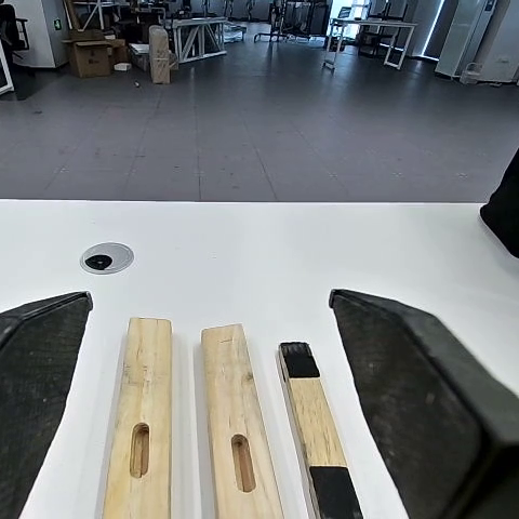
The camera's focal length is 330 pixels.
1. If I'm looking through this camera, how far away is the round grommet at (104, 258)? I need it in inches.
14.6 in.
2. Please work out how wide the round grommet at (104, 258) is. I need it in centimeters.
5.8 cm.
